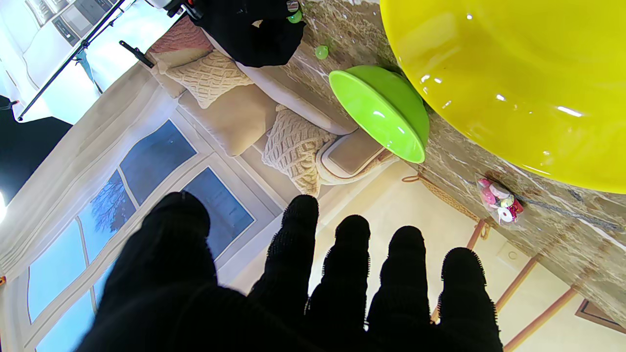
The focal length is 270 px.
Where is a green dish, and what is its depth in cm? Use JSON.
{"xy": [379, 98], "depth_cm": 24.7}
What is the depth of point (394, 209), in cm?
58.8
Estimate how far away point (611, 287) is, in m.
0.316
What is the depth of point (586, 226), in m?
0.253
